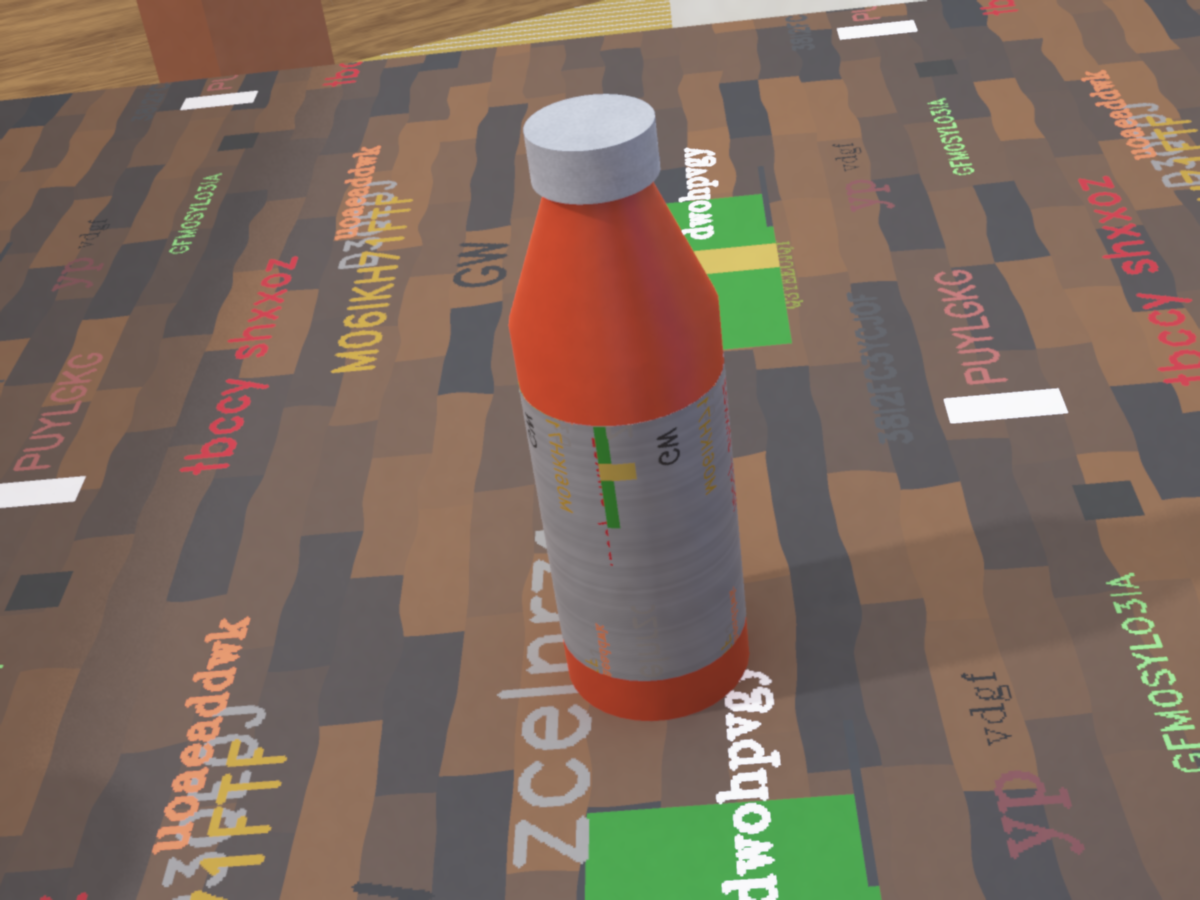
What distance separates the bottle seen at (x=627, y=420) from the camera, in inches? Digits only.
15.3
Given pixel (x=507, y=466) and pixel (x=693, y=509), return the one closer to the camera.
pixel (x=693, y=509)
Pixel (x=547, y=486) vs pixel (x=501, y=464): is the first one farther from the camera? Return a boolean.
False
